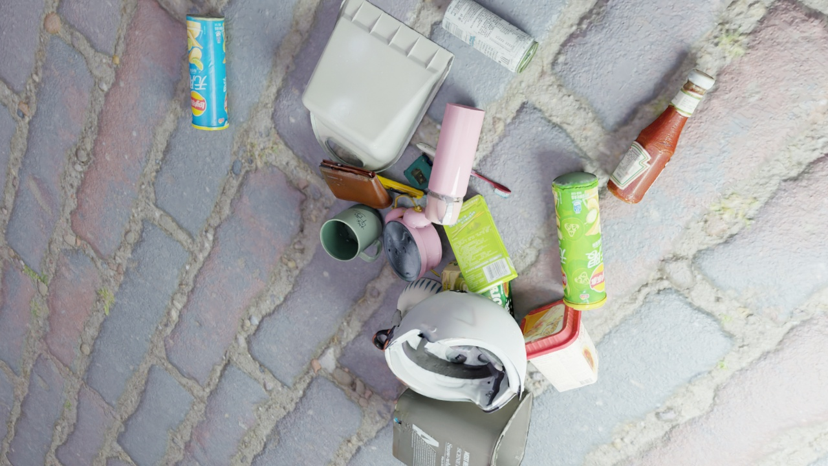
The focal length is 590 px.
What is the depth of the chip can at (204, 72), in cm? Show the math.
Opposite edges: (205, 16), (209, 130)
True size across the line of sight ≈ 22.0 cm
Apparent size = √((209 − 205)² + (130 − 16)²) = 114 px
Depth = focal length × true size ÷ apparent size = 590 × 22.0 ÷ 114 = 113.9 cm
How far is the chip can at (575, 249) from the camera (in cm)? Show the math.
Opposite edges: (573, 172), (584, 310)
True size across the line of sight ≈ 22.5 cm
Apparent size = √((584 − 573)² + (310 − 172)²) = 138 px
Depth = focal length × true size ÷ apparent size = 590 × 22.5 ÷ 138 = 96.2 cm
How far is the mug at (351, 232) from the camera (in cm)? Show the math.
Opposite edges: (319, 232), (381, 232)
True size across the line of sight ≈ 11.8 cm
Apparent size = 381 − 319 = 62 px
Depth = focal length × true size ÷ apparent size = 590 × 11.8 ÷ 62 = 112.3 cm
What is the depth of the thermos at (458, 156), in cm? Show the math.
Opposite edges: (466, 105), (439, 224)
True size across the line of sight ≈ 20.2 cm
Apparent size = √((466 − 439)² + (224 − 105)²) = 122 px
Depth = focal length × true size ÷ apparent size = 590 × 20.2 ÷ 122 = 97.7 cm
